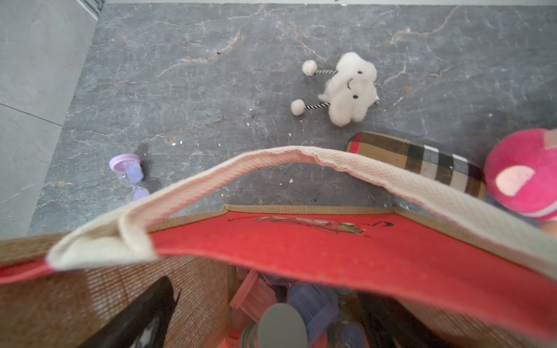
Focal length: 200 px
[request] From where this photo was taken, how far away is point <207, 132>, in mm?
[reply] 331 mm or so.
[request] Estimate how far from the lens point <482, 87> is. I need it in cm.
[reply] 26.8 cm, roughly.
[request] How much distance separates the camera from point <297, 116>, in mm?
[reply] The depth is 306 mm.
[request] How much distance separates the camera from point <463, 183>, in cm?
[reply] Its depth is about 22.4 cm.
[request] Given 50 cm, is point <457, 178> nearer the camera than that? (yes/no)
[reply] Yes
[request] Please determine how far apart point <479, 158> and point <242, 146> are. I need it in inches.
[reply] ~12.8 in
